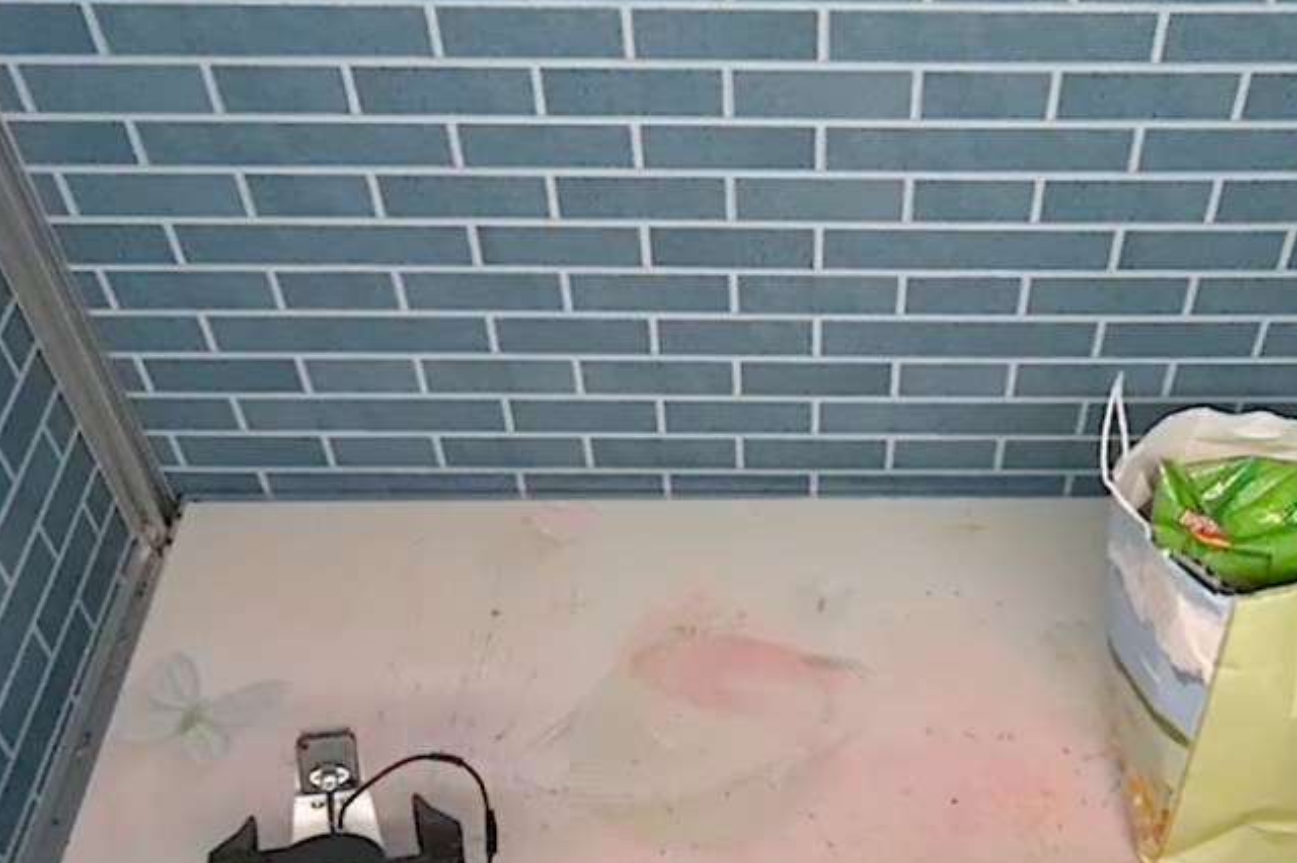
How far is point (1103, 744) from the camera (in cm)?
108.6
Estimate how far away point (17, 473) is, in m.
1.093
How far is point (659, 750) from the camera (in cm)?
108.9
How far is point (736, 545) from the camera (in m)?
1.246
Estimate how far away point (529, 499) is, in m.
1.291
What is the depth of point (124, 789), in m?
1.080
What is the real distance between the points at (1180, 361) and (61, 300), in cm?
85.5
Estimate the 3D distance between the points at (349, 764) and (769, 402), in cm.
51.8
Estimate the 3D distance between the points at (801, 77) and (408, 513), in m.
0.514
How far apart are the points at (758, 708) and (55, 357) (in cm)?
60.5
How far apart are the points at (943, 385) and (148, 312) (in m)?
0.618
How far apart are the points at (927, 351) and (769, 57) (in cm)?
26.8
